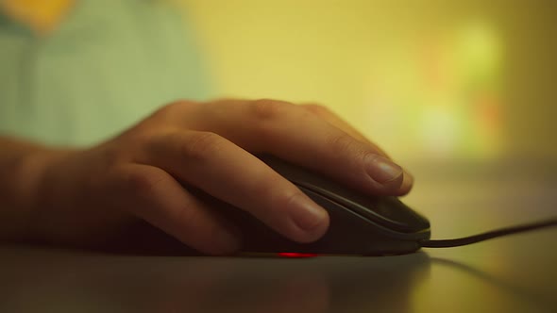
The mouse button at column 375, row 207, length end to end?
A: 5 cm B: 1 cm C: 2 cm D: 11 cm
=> A
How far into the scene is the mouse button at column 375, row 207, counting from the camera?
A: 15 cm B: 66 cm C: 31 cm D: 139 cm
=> C
